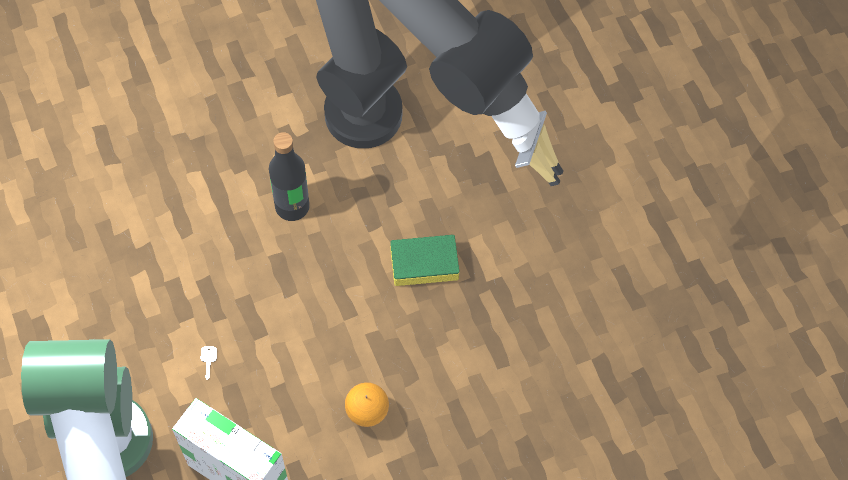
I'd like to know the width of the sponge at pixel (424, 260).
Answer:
around 0.4 feet
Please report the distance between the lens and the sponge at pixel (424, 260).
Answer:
around 8.2 feet
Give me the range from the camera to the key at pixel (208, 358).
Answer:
around 8.0 feet
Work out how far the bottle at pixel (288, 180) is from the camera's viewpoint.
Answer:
around 7.9 feet
